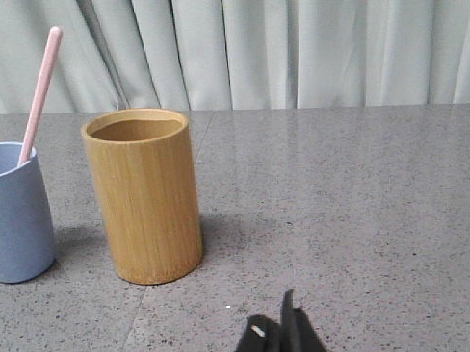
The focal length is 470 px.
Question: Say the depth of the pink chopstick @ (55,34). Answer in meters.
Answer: 0.33 m.

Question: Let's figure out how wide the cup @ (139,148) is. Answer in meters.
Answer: 0.08 m.

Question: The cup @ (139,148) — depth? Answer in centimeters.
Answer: 34 cm.

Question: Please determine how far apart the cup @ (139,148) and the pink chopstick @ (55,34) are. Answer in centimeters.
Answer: 9 cm.

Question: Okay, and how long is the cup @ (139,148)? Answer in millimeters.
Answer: 149 mm.

